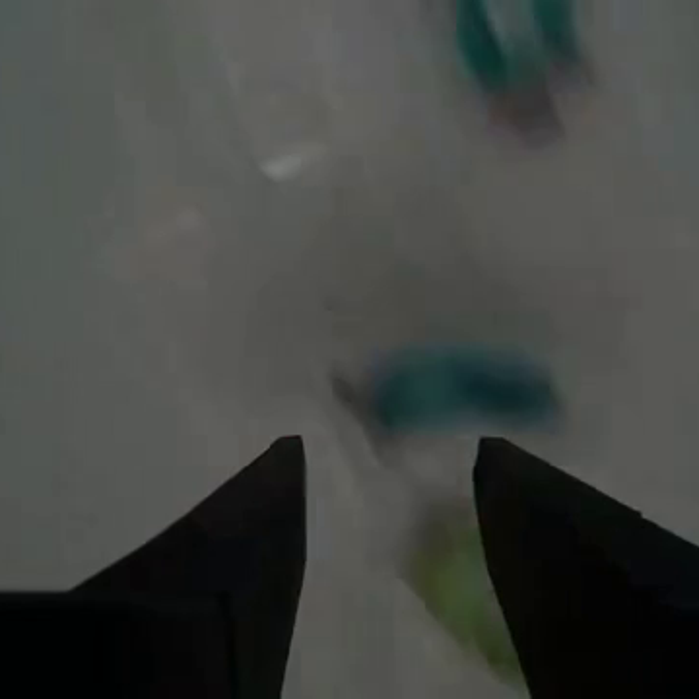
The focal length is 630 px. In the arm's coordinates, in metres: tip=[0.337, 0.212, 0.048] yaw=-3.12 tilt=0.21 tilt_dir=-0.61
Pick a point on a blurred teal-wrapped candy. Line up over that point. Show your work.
Blurred teal-wrapped candy: pixel (459, 389)
Where the gripper would land: (414, 380)
Gap right in the picture ≈ 0.011 m
Gap up in the picture ≈ -0.001 m
Picture right, in the arm's axes = (cos(yaw), sin(yaw)) = (cos(-3.12), sin(-3.12)) = (-1.000, -0.022)
Picture up, in the arm's axes = (-sin(yaw), cos(yaw)) = (0.022, -1.000)
Move = gap right * picture right + gap up * picture up = 0.011 * (-1.000, -0.022) + (-0.001) * (0.022, -1.000) = (-0.011, 0.001) m
Target = tip + move = (0.337, 0.212) + (-0.011, 0.001) = (0.326, 0.213) m
Length of the move = sqrt((-0.011)^2 + 0.001^2) = 0.011 m
Already lined up (within 0.02 m)? 0.011 < 0.02, so yes
